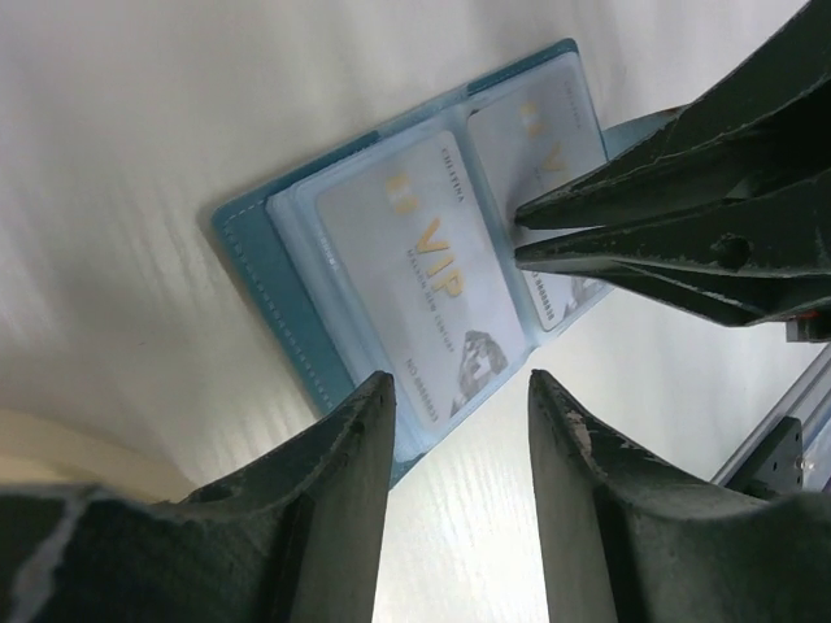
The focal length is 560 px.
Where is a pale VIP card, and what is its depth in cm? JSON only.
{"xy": [399, 213], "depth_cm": 17.1}
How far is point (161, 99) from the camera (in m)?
0.136
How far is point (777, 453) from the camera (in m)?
0.396
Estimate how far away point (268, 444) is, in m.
0.164
